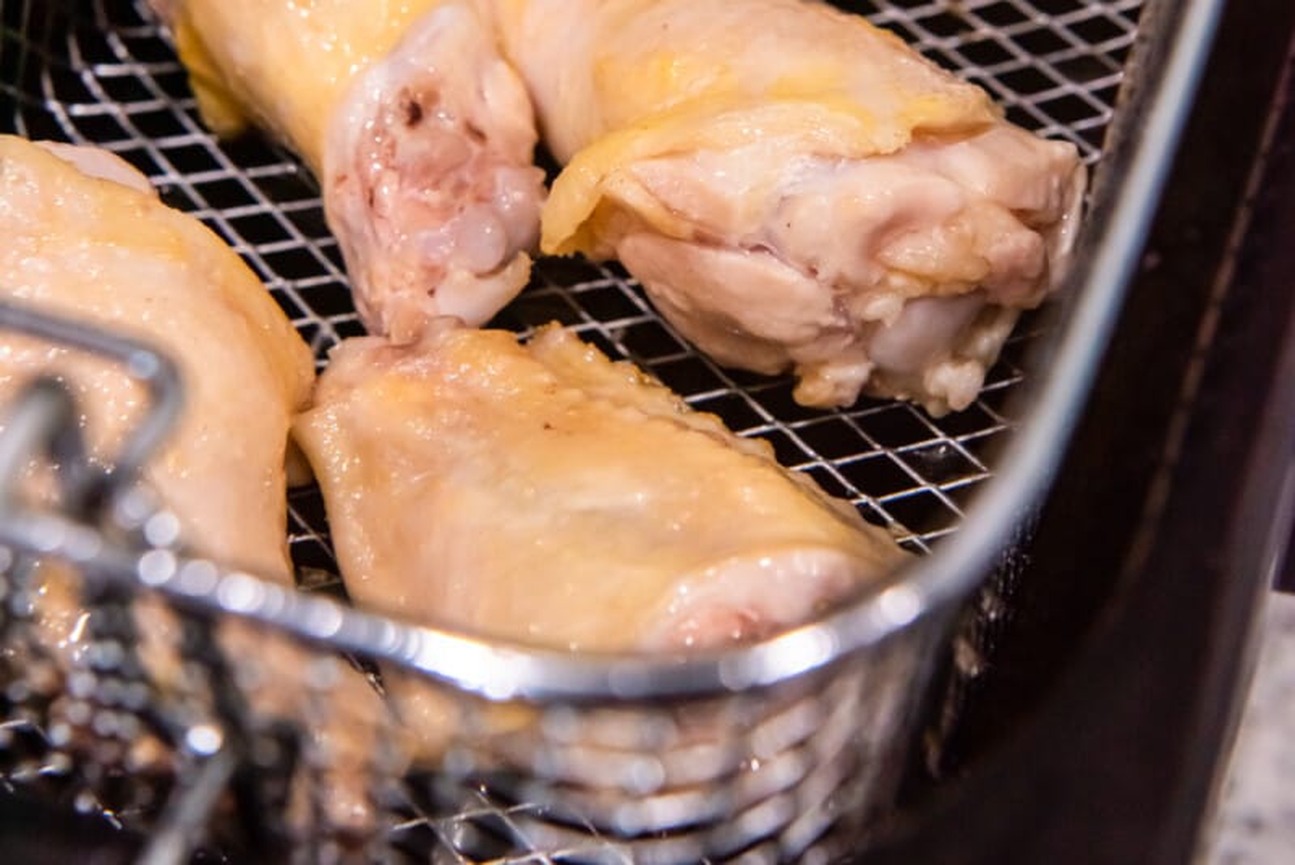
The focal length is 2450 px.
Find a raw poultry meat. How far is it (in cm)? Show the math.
Position in the image: (565, 498)
Opposite edges: (298, 430), (876, 575)
Apparent size = √((876 − 298)² + (575 − 430)²) = 596 px
True size ≈ 8.5 cm
Depth = focal length × true size ÷ apparent size = 2450 × 8.5 ÷ 596 = 34.9 cm
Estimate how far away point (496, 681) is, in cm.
26.8
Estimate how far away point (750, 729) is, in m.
0.289
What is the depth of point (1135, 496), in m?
0.305
